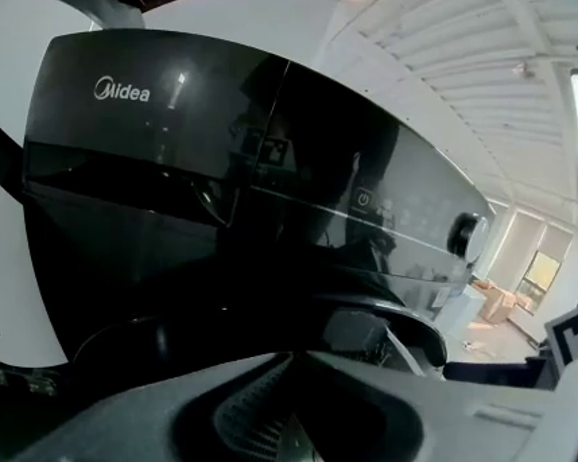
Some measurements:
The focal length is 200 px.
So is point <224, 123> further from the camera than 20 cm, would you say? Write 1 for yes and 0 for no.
0
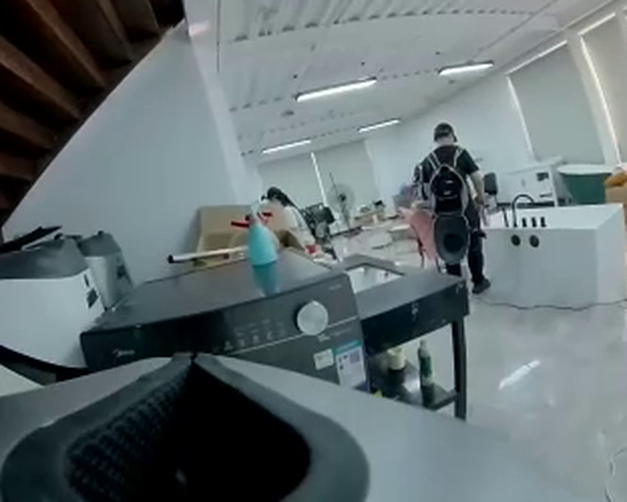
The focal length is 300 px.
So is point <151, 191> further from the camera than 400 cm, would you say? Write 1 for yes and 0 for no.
0
